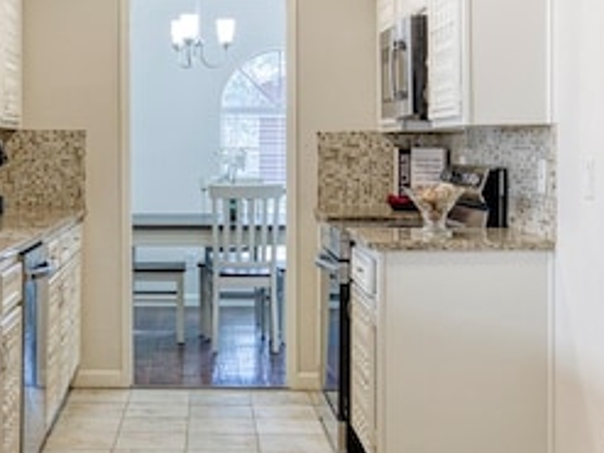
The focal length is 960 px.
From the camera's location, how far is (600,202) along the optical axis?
10.0 ft

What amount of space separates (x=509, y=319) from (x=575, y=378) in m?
0.29

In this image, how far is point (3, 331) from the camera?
3.02 metres

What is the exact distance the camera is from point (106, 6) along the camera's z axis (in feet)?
16.0

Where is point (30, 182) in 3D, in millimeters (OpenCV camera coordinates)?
(-1422, -229, 4916)

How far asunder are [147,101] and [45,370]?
14.1 feet

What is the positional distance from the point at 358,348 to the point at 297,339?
1.26 meters

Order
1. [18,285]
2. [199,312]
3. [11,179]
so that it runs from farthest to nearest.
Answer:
[199,312], [11,179], [18,285]

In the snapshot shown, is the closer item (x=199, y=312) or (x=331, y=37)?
(x=331, y=37)

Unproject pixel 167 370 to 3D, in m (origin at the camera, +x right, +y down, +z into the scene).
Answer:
(-0.76, 0.80, 5.37)

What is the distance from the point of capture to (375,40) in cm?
505

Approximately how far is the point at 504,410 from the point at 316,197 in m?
1.87

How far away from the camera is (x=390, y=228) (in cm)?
396

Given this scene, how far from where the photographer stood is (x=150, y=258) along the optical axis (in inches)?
291

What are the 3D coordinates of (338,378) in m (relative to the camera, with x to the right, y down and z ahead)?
(0.14, 0.62, 4.09)

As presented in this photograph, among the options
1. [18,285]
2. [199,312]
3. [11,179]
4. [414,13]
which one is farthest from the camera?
[199,312]

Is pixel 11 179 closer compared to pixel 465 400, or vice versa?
pixel 465 400

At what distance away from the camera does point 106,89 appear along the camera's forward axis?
4924 mm

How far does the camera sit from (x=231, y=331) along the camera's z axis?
6.45 meters

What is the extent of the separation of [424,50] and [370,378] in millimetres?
1334

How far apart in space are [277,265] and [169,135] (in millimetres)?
2135

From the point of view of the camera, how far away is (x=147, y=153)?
7707 mm

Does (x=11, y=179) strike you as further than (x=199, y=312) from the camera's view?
No
